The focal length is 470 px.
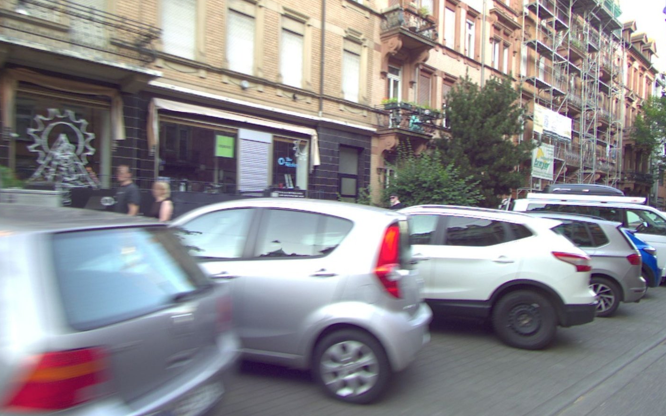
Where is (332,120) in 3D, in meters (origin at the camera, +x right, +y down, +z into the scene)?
(-0.05, -2.95, 16.57)

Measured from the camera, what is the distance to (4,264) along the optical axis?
1856mm

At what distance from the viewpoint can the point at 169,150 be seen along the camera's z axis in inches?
713

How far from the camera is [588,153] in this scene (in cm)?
3335

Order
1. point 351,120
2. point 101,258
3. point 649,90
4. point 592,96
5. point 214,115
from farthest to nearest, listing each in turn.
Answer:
1. point 649,90
2. point 592,96
3. point 351,120
4. point 214,115
5. point 101,258

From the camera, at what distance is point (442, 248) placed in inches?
233

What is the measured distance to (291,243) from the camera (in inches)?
158

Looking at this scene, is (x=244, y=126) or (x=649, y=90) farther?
(x=649, y=90)

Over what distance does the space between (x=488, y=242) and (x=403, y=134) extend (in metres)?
13.7

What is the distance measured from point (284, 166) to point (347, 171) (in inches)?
97.6

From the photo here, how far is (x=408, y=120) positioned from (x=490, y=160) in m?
3.83

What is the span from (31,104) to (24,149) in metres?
3.57

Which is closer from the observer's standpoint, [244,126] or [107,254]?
[107,254]

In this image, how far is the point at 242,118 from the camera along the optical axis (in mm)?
13843

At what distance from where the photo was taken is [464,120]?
61.3ft

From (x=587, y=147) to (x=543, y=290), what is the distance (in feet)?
103

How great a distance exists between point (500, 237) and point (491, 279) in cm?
51

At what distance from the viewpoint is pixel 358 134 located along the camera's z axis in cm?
1781

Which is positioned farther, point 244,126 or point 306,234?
point 244,126

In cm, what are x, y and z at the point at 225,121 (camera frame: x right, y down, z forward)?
(-320, -245, 1359)

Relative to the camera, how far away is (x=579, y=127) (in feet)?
116

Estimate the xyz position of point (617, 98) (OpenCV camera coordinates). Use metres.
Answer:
(23.25, -8.71, 41.65)

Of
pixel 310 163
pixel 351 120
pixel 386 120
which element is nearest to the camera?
pixel 310 163
